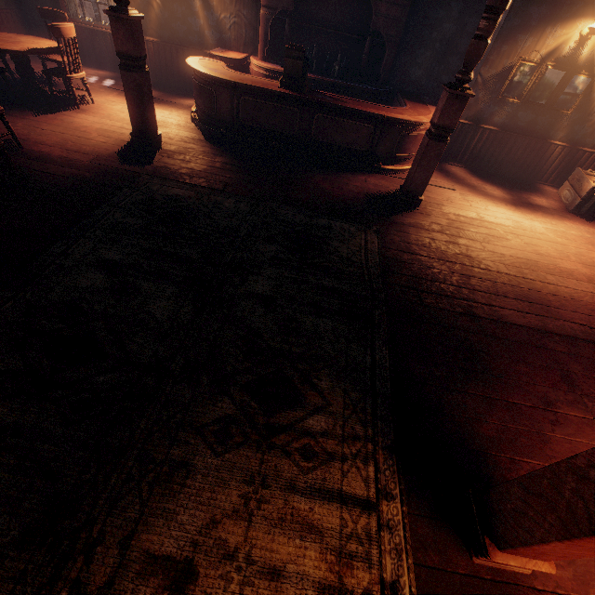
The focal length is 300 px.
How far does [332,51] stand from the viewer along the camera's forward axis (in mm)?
6832

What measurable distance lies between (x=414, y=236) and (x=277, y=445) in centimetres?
351

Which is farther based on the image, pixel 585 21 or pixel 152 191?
pixel 585 21

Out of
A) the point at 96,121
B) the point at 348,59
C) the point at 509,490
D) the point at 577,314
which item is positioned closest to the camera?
the point at 509,490

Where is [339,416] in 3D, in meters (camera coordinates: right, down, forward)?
(0.31, 0.89, 2.21)

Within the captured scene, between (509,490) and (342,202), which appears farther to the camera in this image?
(342,202)

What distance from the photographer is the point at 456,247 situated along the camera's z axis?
430 centimetres

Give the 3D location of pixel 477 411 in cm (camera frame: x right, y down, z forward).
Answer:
(150, 95, 249)

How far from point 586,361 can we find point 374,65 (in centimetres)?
724

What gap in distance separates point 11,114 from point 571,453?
8.61m

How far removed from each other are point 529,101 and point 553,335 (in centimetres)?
542

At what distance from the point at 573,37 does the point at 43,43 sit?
31.4 feet

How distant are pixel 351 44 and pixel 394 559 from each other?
8.79 m

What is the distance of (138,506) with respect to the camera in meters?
1.68

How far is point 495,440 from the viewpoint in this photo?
2.33m

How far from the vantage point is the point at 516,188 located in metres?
6.50

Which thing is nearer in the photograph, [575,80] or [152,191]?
[152,191]

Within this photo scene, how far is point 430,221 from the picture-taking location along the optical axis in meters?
4.74

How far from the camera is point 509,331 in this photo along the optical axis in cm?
324

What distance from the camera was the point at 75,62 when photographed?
538cm

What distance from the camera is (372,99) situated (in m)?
6.73

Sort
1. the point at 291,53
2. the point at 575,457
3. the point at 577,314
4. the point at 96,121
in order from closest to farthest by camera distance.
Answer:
the point at 575,457
the point at 577,314
the point at 291,53
the point at 96,121

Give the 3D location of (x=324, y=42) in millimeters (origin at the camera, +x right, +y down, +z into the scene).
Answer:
(621, -5780, 6738)
